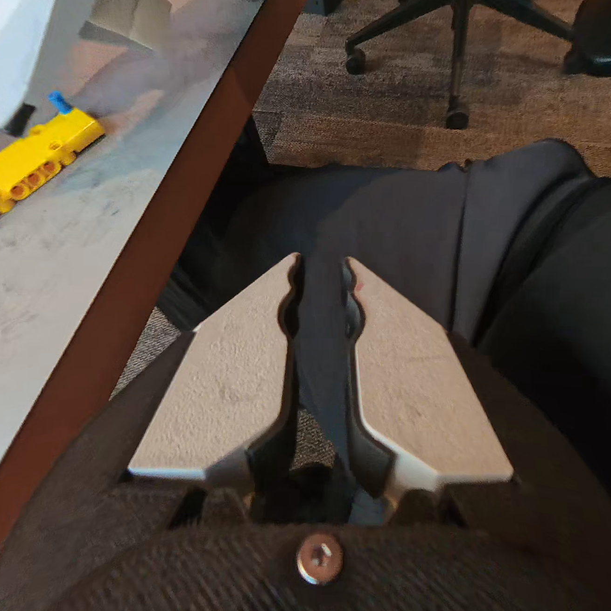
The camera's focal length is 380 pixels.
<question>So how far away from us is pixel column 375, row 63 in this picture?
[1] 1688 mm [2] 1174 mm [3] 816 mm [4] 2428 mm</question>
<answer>[2]</answer>
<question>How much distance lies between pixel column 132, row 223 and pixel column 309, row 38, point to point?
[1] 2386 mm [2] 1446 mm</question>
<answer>[2]</answer>
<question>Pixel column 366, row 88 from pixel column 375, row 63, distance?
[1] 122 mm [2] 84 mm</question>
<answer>[1]</answer>
